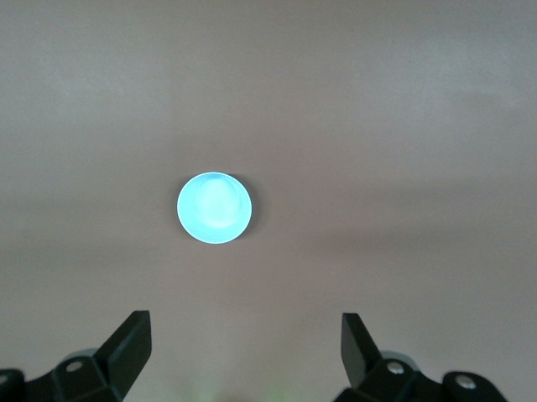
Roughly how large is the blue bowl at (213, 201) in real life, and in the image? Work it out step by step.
Real size ≈ 12.2 cm
Edges: (177, 208), (251, 208)
Size in pixels = 251 - 177 = 74 px
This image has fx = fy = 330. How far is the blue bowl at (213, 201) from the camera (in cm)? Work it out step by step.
Distance from the camera = focal length * real size / size in pixels = 330 * 12.2 / 74 = 54.4 cm
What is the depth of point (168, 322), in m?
0.621
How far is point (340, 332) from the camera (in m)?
0.639
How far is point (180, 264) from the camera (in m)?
0.593
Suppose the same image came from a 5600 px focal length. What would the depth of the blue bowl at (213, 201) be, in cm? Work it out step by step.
Distance from the camera = focal length * real size / size in pixels = 5600 * 12.2 / 74 = 923.2 cm
